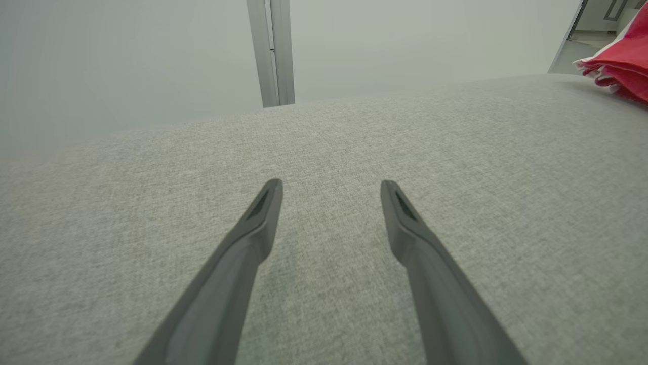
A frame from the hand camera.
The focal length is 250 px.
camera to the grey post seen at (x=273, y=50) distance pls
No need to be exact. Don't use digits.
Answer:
Fifty-one centimetres.
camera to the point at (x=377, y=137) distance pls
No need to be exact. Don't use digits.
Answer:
Twenty centimetres.
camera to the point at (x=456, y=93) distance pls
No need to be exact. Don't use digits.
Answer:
Twenty-nine centimetres.
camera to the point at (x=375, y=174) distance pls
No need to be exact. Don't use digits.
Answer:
Sixteen centimetres.
